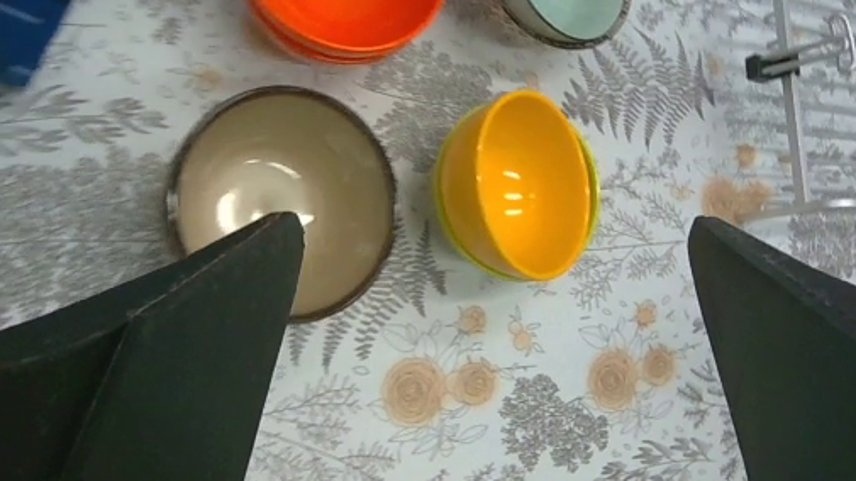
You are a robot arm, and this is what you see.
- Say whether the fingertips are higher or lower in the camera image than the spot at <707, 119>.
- The fingertips are lower in the camera image.
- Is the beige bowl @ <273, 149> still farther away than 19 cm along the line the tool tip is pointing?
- No
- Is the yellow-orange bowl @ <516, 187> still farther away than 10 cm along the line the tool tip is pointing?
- Yes
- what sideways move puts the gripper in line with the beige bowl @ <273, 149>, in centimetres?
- Estimate: 11.9 cm left.
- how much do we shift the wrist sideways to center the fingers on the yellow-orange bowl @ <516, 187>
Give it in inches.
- Looks like 0.4 in right.
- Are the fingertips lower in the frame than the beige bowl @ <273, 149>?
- Yes.
